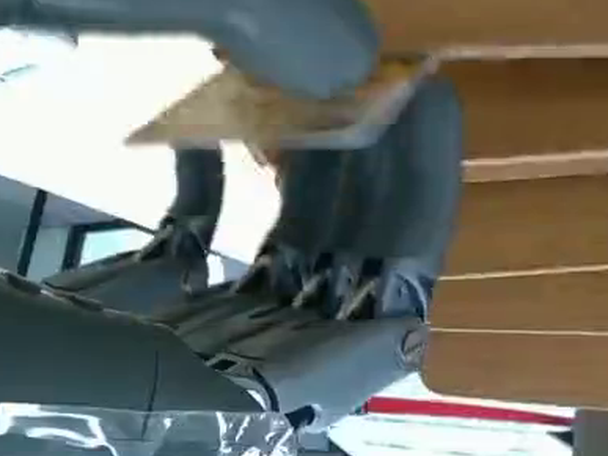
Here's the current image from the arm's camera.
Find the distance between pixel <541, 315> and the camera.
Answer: 0.205 m
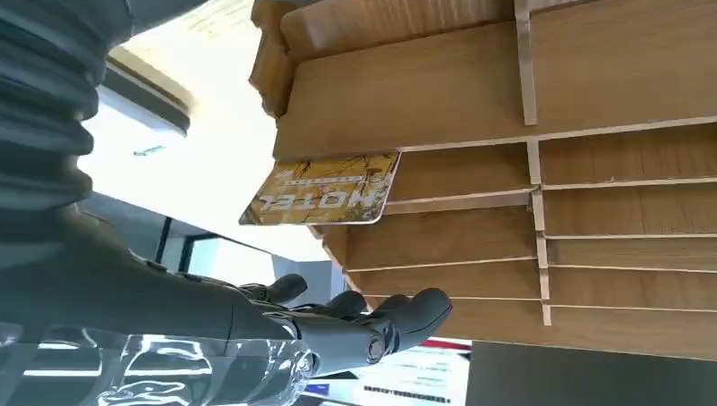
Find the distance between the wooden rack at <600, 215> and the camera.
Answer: 0.150 m
